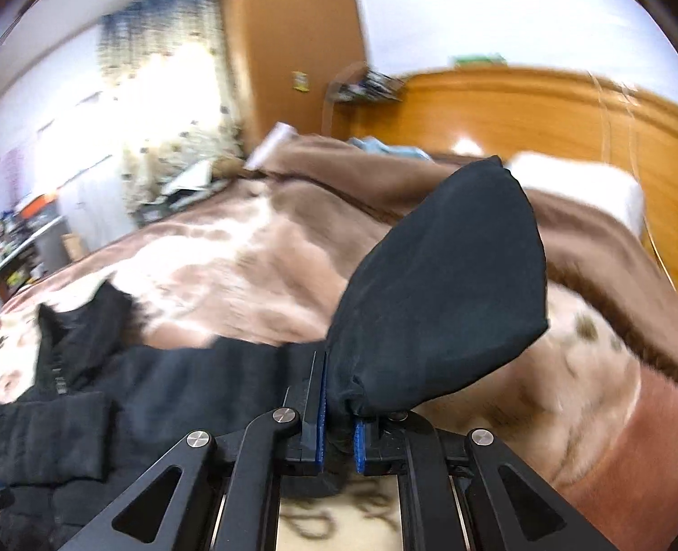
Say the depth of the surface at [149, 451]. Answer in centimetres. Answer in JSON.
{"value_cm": 17.4}
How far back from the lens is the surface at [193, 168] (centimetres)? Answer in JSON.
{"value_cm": 148.3}
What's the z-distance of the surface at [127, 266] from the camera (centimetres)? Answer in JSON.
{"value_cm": 68.0}
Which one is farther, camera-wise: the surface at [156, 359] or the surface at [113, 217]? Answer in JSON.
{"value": "surface at [113, 217]"}
